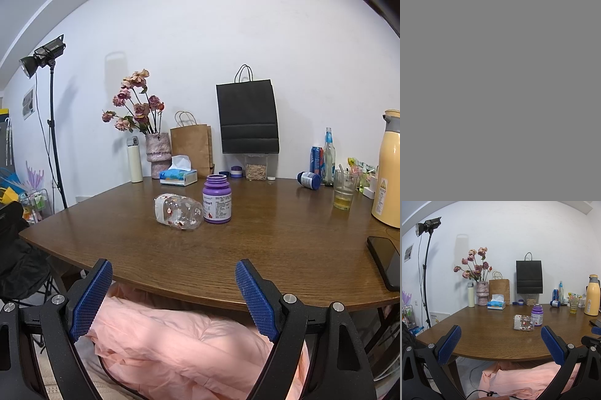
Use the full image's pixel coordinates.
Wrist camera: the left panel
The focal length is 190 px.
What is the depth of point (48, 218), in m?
0.539
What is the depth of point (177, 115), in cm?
91.0
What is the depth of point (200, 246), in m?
0.320
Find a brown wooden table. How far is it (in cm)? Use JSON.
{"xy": [270, 246], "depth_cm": 29.0}
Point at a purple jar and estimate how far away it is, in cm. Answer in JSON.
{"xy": [217, 199], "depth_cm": 37.7}
